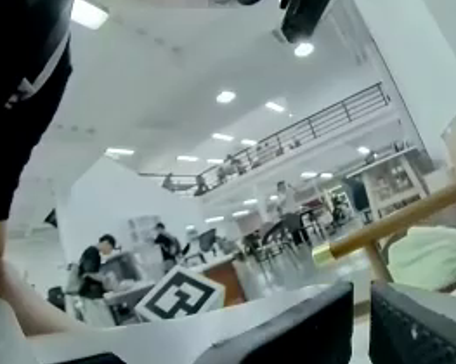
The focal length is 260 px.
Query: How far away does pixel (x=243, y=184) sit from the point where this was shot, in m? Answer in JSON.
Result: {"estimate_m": 4.241}
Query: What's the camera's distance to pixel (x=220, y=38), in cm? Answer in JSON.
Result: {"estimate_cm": 253.0}
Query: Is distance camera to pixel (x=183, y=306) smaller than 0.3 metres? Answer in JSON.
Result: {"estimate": true}
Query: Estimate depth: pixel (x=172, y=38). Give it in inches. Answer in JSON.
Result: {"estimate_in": 104.2}
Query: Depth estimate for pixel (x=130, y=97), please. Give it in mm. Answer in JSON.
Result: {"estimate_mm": 3348}
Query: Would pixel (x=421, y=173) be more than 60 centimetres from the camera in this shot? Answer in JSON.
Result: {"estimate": true}
